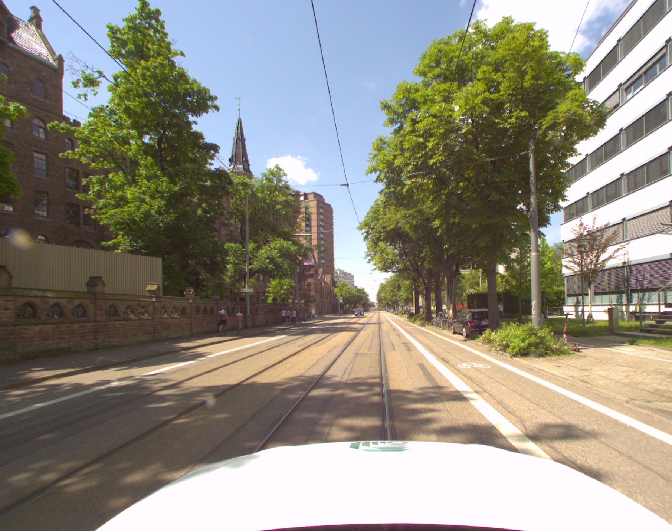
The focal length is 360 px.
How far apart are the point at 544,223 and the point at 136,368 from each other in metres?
16.4

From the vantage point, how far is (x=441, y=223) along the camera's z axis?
1677 cm

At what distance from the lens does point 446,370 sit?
8247 mm

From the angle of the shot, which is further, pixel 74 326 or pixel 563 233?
pixel 563 233

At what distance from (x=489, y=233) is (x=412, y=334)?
8609mm

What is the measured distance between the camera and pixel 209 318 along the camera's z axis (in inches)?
953

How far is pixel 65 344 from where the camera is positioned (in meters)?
13.5

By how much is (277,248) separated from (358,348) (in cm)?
2372

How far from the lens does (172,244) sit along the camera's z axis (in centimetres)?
2520

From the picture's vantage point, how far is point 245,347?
15.7m

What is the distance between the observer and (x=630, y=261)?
22306mm

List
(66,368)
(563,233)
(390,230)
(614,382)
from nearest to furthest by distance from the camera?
(614,382) < (66,368) < (390,230) < (563,233)

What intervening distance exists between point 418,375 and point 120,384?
21.7ft

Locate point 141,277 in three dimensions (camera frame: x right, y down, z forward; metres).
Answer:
(-10.48, 0.75, 20.98)

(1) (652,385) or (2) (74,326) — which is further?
(2) (74,326)

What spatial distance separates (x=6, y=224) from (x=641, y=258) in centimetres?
4771

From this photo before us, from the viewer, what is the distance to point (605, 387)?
6.06m

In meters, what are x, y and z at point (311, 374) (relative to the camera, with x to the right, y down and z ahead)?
(-0.54, 2.51, 8.20)

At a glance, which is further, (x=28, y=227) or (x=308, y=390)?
(x=28, y=227)

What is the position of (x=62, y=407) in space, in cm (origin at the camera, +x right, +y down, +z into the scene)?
(-453, 238, 635)

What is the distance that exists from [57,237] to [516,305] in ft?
144

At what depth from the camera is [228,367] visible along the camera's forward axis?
10.00 metres

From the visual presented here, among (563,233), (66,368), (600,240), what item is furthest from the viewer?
(563,233)
